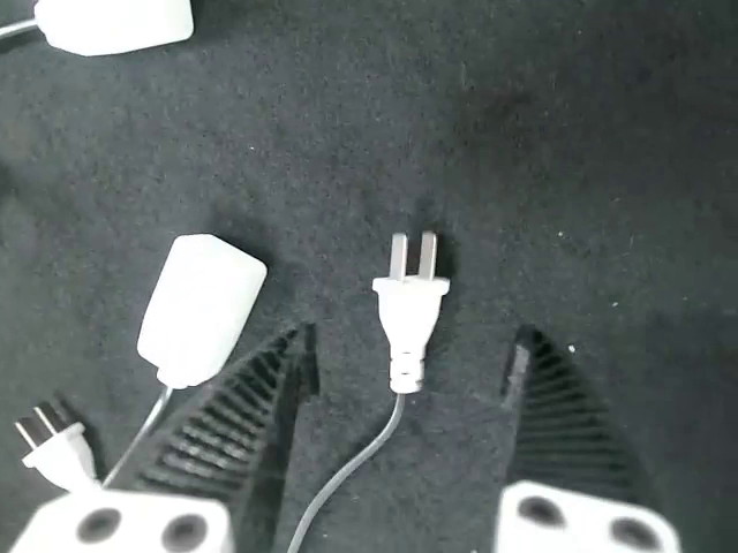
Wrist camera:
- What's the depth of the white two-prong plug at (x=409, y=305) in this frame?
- 16.8 centimeters.
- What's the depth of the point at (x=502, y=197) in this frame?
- 17.0 centimeters.
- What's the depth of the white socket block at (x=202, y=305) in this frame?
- 18.0 centimeters.
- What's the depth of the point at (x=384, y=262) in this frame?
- 18.2 centimeters.
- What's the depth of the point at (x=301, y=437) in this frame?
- 19.9 centimeters.
